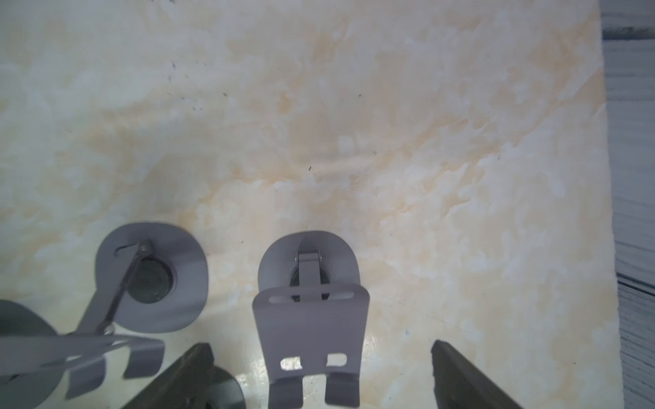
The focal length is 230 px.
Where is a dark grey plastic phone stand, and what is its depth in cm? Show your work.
Position in the image: (310, 304)
Edges: (255, 321), (366, 318)
Span in the image = sqrt((366 - 255)**2 + (321 - 318)**2) = 111 px
Actual span ~ 5.6 cm
Depth = focal length * actual span / span in the image = 230 * 5.6 / 111 = 11.6 cm
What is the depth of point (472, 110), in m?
0.19
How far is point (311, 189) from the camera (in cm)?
18.2
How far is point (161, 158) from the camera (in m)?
0.17
